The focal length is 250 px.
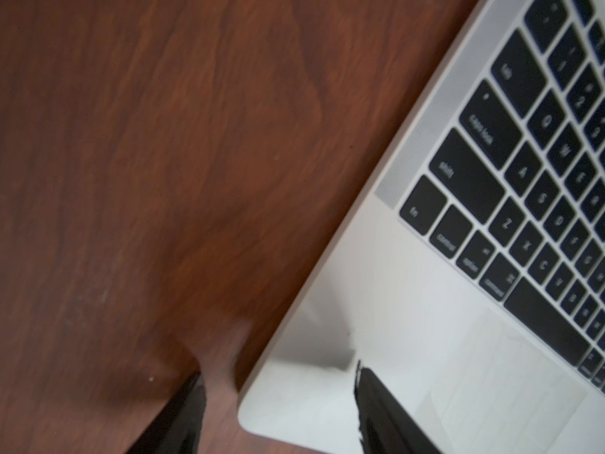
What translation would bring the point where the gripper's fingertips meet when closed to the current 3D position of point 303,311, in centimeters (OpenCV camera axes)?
(0.7, -2.3, 0.3)

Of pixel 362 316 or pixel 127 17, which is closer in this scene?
pixel 127 17

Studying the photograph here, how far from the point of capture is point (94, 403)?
0.081 metres

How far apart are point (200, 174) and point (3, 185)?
0.164 ft

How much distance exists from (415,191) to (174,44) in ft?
0.295

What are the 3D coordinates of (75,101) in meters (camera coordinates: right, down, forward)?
(-0.060, -0.031, 0.063)

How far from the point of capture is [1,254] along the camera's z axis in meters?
0.064

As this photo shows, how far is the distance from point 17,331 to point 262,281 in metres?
0.075

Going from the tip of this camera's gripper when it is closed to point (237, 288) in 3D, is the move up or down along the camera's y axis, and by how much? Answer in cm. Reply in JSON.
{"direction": "up", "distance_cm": 3.2}

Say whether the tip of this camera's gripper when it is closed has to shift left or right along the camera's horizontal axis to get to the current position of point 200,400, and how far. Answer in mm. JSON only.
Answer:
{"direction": "left", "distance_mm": 28}

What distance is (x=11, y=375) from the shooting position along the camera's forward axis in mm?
71

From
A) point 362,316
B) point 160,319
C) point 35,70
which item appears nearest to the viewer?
point 35,70

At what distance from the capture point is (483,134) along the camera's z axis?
10.3 cm

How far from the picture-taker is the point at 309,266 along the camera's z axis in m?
0.098

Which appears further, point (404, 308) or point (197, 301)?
point (404, 308)

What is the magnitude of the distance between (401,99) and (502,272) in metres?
0.091

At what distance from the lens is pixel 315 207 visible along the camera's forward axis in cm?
9.4

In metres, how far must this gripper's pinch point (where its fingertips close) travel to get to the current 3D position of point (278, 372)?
0.005

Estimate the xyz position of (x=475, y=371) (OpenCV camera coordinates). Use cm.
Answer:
(9.0, 7.1, 13.9)

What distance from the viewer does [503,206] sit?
0.382 feet

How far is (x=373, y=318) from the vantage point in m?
0.107

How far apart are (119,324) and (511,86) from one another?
160mm

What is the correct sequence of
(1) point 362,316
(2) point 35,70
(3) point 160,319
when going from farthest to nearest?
(1) point 362,316, (3) point 160,319, (2) point 35,70

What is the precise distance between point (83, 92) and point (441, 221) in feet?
0.411

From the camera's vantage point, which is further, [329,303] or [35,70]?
[329,303]

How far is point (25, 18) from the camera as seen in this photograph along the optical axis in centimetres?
5.7

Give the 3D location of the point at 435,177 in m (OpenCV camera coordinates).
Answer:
(0.050, -0.017, 0.101)
